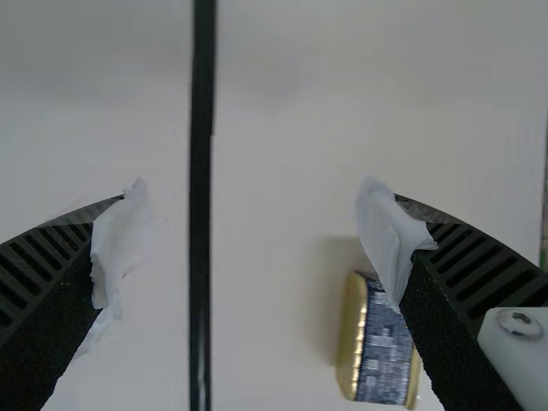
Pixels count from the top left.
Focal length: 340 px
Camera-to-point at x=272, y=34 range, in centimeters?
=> Roughly 27.7 cm.
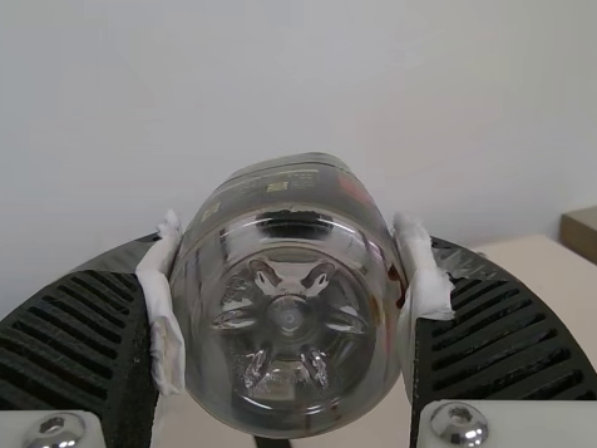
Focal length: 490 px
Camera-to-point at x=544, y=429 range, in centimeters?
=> Roughly 5.9 cm.
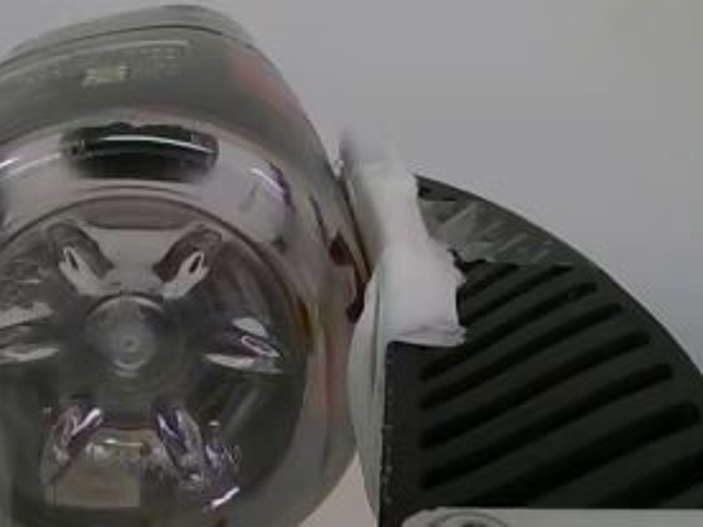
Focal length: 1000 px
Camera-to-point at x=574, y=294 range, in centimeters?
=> Roughly 9.9 cm.
